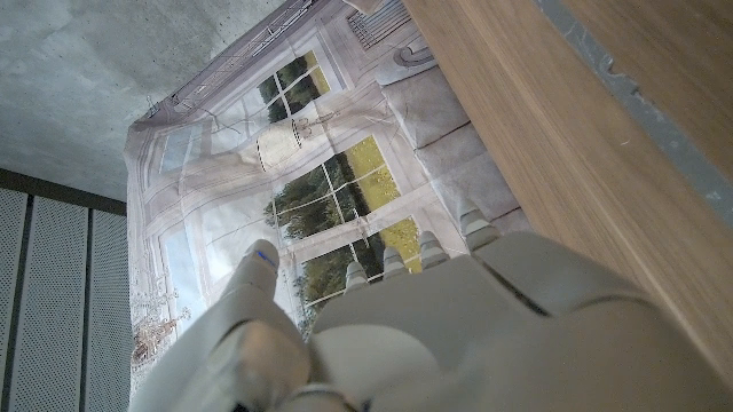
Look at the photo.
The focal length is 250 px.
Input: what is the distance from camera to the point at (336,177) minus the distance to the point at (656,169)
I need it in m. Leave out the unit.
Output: 0.357
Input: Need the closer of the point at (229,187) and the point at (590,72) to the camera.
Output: point at (590,72)
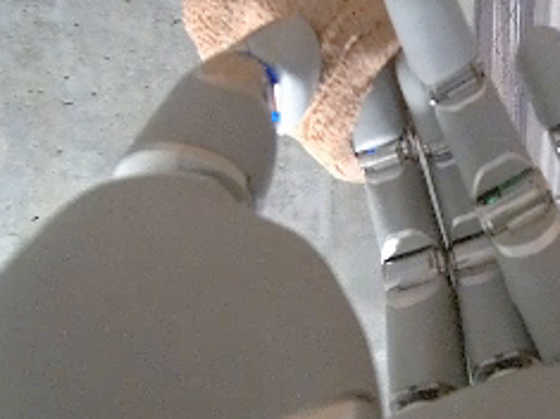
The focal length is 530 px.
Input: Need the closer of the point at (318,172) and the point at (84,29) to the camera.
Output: point at (84,29)
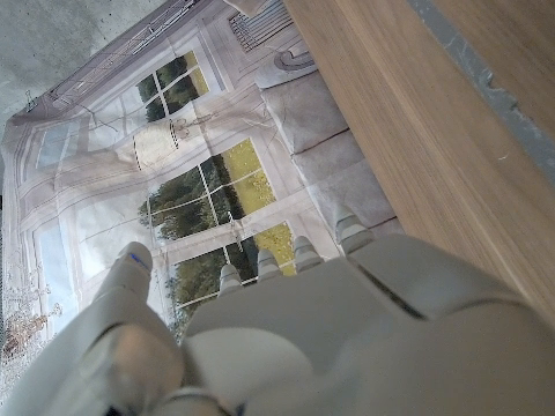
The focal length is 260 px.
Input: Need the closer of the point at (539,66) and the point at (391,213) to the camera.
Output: point at (539,66)
